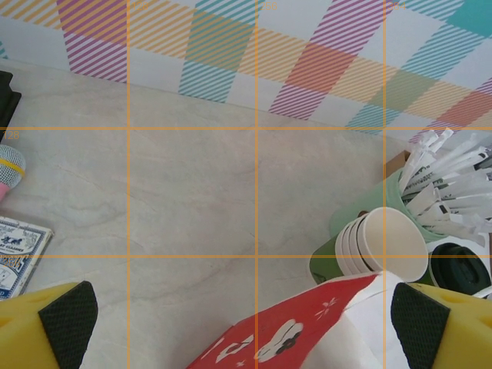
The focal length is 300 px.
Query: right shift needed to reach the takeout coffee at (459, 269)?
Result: yep
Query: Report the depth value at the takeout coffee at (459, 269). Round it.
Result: 16 inches
